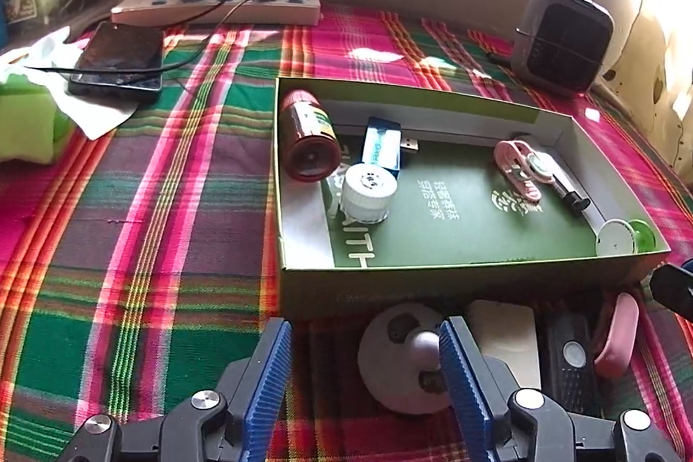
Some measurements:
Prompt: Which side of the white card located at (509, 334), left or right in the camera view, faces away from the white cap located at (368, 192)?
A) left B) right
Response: B)

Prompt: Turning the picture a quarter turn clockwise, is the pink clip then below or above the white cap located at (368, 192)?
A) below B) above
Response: A)

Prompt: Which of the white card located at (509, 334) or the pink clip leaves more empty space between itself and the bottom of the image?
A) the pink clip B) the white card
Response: A)

